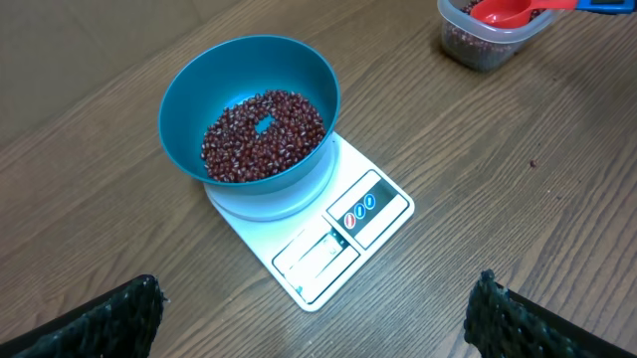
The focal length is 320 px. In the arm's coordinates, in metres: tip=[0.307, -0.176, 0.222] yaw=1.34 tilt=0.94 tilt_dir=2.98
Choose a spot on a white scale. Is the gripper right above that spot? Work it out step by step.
White scale: at (342, 234)
Where the gripper would land: (341, 331)
Error right in the picture ≈ 0.003 m
Error up in the picture ≈ 0.087 m
Picture right, in the arm's axes = (cos(yaw), sin(yaw)) = (cos(1.34), sin(1.34)) = (0.229, 0.973)
Picture up, in the arm's axes = (-sin(yaw), cos(yaw)) = (-0.973, 0.229)
Move = error right × picture right + error up × picture up = 0.003 × (0.229, 0.973) + 0.087 × (-0.973, 0.229) = (-0.084, 0.023) m
New position = tip + move = (0.307, -0.176) + (-0.084, 0.023) = (0.223, -0.153) m
Distance to move = √((-0.084)² + 0.023²) = 0.087 m
Lined up (within 0.02 m)? 0.087 ≥ 0.02, so no
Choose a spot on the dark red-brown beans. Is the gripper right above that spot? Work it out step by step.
Dark red-brown beans: at (265, 134)
Where the gripper would land: (341, 331)
Error right in the picture ≈ -0.076 m
Error up in the picture ≈ 0.188 m
Picture right, in the arm's axes = (cos(yaw), sin(yaw)) = (cos(1.34), sin(1.34)) = (0.229, 0.973)
Picture up, in the arm's axes = (-sin(yaw), cos(yaw)) = (-0.973, 0.229)
Move = error right × picture right + error up × picture up = -0.076 × (0.229, 0.973) + 0.188 × (-0.973, 0.229) = (-0.200, -0.031) m
New position = tip + move = (0.307, -0.176) + (-0.200, -0.031) = (0.107, -0.207) m
Distance to move = √((-0.200)² + (-0.031)²) = 0.202 m
Lined up (within 0.02 m)? 0.202 ≥ 0.02, so no
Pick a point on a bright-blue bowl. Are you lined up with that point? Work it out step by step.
Bright-blue bowl: at (189, 109)
Where the gripper would land: (341, 331)
Error right in the picture ≈ -0.149 m
Error up in the picture ≈ 0.201 m
Picture right, in the arm's axes = (cos(yaw), sin(yaw)) = (cos(1.34), sin(1.34)) = (0.229, 0.973)
Picture up, in the arm's axes = (-sin(yaw), cos(yaw)) = (-0.973, 0.229)
Move = error right × picture right + error up × picture up = -0.149 × (0.229, 0.973) + 0.201 × (-0.973, 0.229) = (-0.230, -0.099) m
New position = tip + move = (0.307, -0.176) + (-0.230, -0.099) = (0.077, -0.275) m
Distance to move = √((-0.230)² + (-0.099)²) = 0.250 m
Lined up (within 0.02 m)? 0.250 ≥ 0.02, so no
